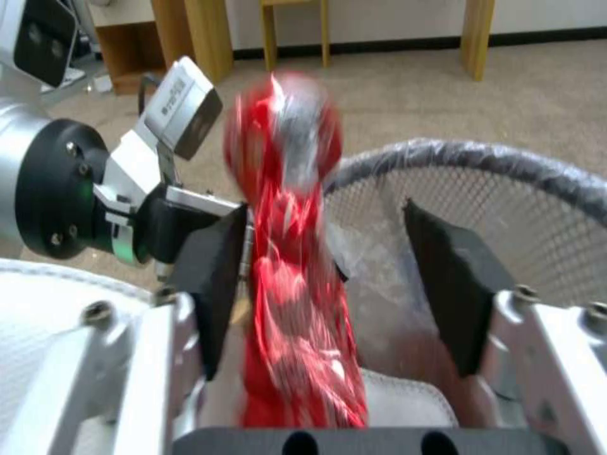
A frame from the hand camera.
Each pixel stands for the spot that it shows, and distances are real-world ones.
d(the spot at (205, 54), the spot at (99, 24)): 55.3 cm
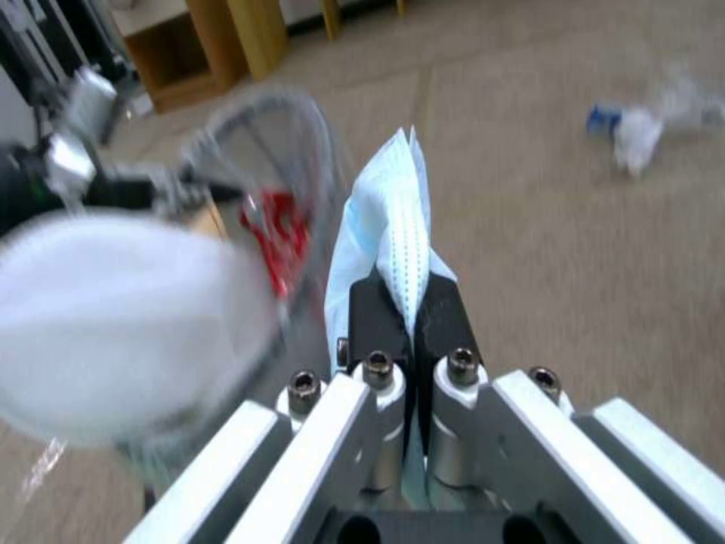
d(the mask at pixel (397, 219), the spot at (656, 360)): 47.0 cm
